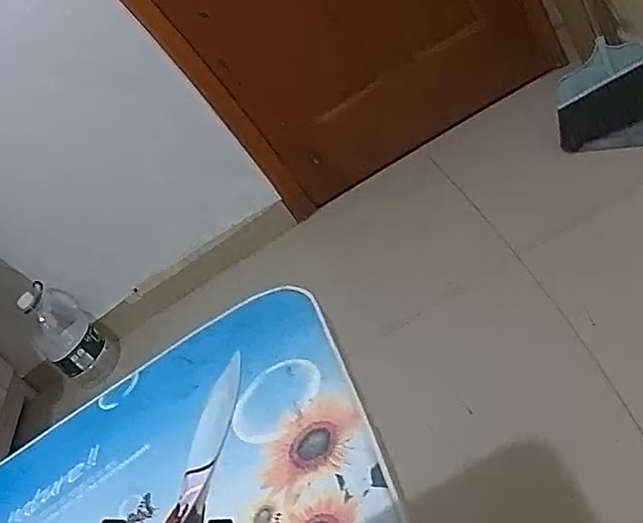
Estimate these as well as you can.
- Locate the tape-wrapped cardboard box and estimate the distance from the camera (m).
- I can't tell, because I don't see any tape-wrapped cardboard box.
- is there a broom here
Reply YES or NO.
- YES
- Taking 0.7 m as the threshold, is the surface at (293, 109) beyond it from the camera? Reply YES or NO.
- YES
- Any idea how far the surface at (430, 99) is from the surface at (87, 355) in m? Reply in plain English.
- As the crow flies, the surface at (430, 99) to the surface at (87, 355) is 1.17 m.
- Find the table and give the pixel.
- (12, 520)
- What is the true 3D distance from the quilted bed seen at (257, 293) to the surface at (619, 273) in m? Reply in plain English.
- I don't see a quilted bed.
